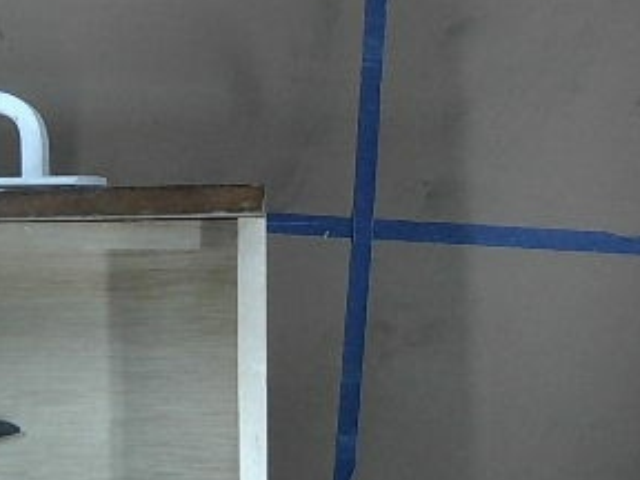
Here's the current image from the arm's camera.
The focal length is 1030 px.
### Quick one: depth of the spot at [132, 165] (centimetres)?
48.7

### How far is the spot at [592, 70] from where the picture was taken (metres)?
0.487

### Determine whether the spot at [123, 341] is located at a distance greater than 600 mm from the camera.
No.

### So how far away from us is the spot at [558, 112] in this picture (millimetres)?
490

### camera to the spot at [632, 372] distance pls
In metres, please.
0.508

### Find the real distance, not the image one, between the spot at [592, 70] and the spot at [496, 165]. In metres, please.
0.062

